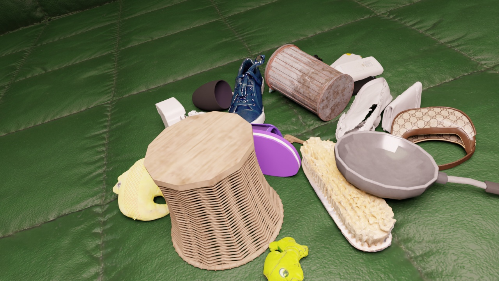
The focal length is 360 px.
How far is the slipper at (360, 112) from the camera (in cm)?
81.2
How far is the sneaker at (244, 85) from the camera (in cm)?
97.5
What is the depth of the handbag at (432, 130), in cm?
72.7
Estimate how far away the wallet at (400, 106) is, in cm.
80.4
